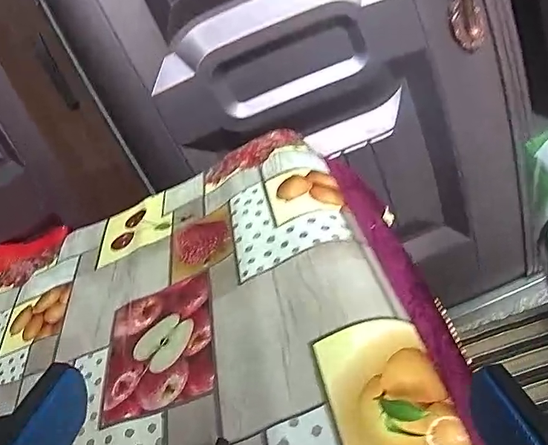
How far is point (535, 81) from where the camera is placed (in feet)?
5.38

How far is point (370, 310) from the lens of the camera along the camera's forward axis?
13.25 inches

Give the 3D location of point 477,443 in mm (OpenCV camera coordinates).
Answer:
(125, 136, 238)

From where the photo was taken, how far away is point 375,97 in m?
0.87

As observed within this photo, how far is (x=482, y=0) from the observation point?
29.32 inches

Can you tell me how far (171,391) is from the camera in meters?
0.36

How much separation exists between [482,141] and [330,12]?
440 millimetres

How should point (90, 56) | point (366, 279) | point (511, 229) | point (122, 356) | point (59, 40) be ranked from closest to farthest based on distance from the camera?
point (366, 279), point (122, 356), point (59, 40), point (90, 56), point (511, 229)

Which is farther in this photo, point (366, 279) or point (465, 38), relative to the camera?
point (465, 38)

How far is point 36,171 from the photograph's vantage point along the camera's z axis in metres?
0.88

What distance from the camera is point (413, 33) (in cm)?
79.7

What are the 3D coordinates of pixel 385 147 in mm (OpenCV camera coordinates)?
(231, -157, 927)

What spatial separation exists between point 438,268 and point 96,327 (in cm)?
89.0

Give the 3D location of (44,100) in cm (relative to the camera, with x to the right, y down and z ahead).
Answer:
(-38.5, -20.6, 68.1)

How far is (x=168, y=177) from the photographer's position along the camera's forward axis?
0.92 metres

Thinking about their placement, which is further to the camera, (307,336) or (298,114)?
(298,114)

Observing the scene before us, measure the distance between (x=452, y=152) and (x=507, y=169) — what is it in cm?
15.9

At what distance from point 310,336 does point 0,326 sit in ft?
1.59

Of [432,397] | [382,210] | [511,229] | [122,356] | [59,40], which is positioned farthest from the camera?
[511,229]

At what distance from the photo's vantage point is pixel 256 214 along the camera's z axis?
49.8 centimetres

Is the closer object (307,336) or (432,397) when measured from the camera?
(432,397)

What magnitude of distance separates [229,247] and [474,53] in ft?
2.21

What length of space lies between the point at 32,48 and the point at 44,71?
1.81 inches
